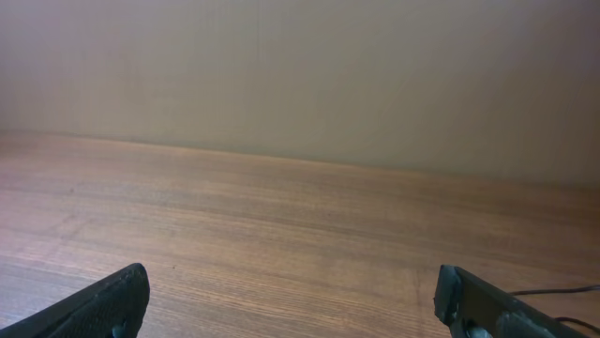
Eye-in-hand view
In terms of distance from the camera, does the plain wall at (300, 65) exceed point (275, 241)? Yes.
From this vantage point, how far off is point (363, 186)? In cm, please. 54.7 cm.
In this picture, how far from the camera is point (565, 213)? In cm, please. 47.8 cm.
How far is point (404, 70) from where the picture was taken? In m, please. 0.551 m.
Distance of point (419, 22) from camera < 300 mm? No.
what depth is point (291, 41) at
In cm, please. 56.9 cm.
